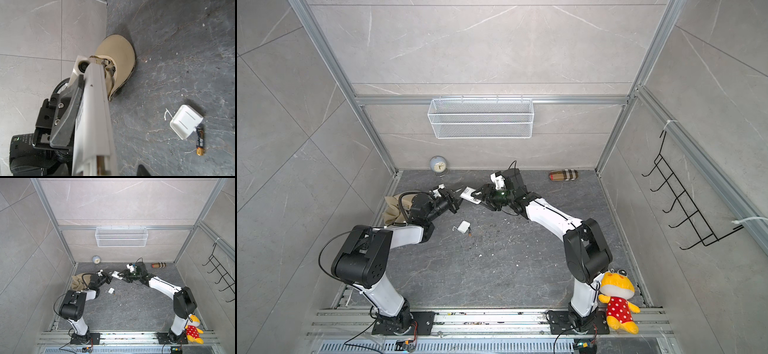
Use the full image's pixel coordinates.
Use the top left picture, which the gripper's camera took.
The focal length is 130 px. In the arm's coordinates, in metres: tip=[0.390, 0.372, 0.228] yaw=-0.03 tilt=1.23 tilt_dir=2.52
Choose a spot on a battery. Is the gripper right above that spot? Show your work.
Battery: at (199, 140)
Where the gripper would land: (100, 170)
Error right in the image ≈ -0.050 m (as if seen from straight overhead; perspective puts the point's pixel right of the landing spot)
Error up in the image ≈ -0.009 m (as if seen from straight overhead; perspective puts the point's pixel above the landing spot)
Image right, in the arm's axes = (cos(yaw), sin(yaw)) = (cos(-0.03), sin(-0.03)) = (1.000, -0.030)
Image up, in the arm's axes = (-sin(yaw), cos(yaw)) = (0.030, 1.000)
Move = error right · image right + error up · image up = -0.050 · (1.000, -0.030) + (-0.009) · (0.030, 1.000) = (-0.050, -0.007) m
Goal = tip + move = (0.390, 0.372) + (-0.050, -0.007) = (0.340, 0.365) m
Length of the move = √((-0.050)² + (-0.007)²) = 0.050 m
Lined up (within 0.02 m)? 0.050 ≥ 0.02, so no
